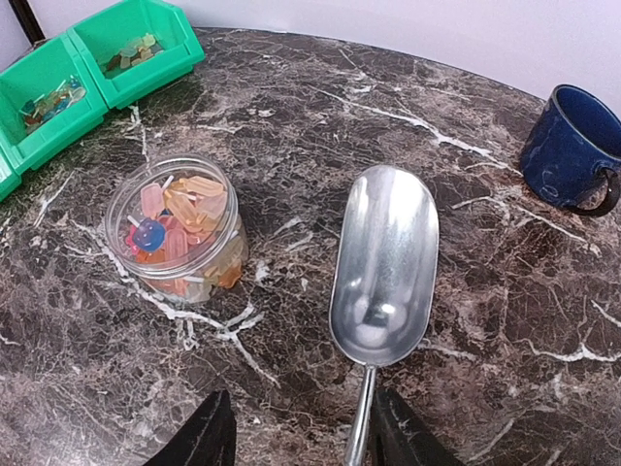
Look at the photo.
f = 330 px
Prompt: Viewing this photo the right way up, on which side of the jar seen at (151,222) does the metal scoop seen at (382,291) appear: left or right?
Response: right

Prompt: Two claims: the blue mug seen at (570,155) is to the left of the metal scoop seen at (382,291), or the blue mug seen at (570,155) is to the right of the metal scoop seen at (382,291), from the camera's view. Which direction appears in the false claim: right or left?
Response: left

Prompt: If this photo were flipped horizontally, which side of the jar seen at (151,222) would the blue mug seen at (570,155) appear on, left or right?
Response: left

